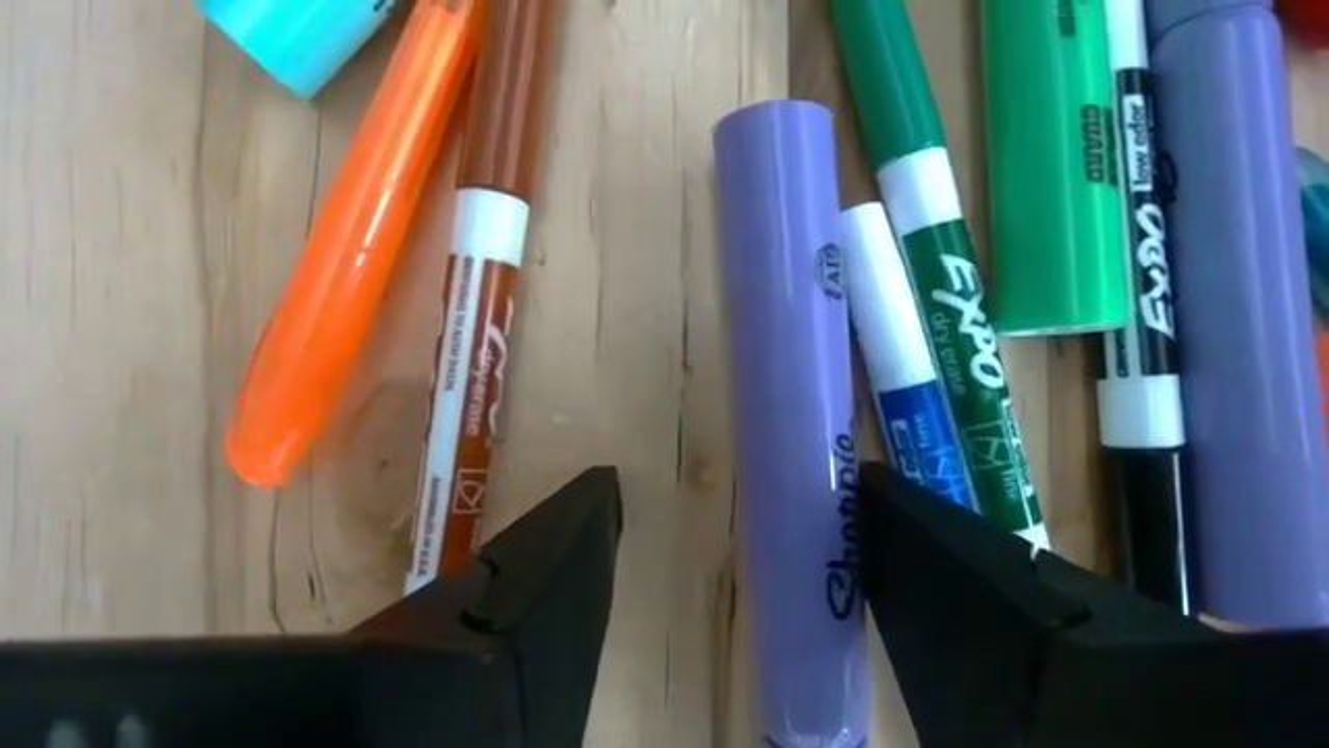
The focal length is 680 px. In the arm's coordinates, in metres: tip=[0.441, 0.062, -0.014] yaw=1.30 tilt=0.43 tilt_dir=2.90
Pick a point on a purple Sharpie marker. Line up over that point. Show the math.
Purple Sharpie marker: at (790, 395)
Going straight down, the gripper lands at: (741, 489)
Gap right in the picture ≈ 0.005 m
Gap up in the picture ≈ 0.015 m
Picture right, in the arm's axes = (cos(yaw), sin(yaw)) = (cos(1.30), sin(1.30)) = (0.267, 0.964)
Picture up, in the arm's axes = (-sin(yaw), cos(yaw)) = (-0.964, 0.267)
Move = gap right × picture right + gap up × picture up = 0.005 × (0.267, 0.964) + 0.015 × (-0.964, 0.267) = (-0.013, 0.009) m
Goal = tip + move = (0.441, 0.062) + (-0.013, 0.009) = (0.428, 0.071) m
Distance to move = √((-0.013)² + 0.009²) = 0.016 m
Lined up to begin with (within 0.02 m)? 0.016 < 0.02, so yes
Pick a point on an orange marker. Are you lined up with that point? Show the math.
Orange marker: at (343, 271)
Going straight down, the gripper lands at: (741, 489)
Gap right in the picture ≈ -0.059 m
Gap up in the picture ≈ 0.032 m
Picture right, in the arm's axes = (cos(yaw), sin(yaw)) = (cos(1.30), sin(1.30)) = (0.267, 0.964)
Picture up, in the arm's axes = (-sin(yaw), cos(yaw)) = (-0.964, 0.267)
Move = gap right × picture right + gap up × picture up = -0.059 × (0.267, 0.964) + 0.032 × (-0.964, 0.267) = (-0.047, -0.048) m
Goal = tip + move = (0.441, 0.062) + (-0.047, -0.048) = (0.394, 0.014) m
Distance to move = √((-0.047)² + (-0.048)²) = 0.067 m
Lined up (within 0.02 m)? 0.067 ≥ 0.02, so no
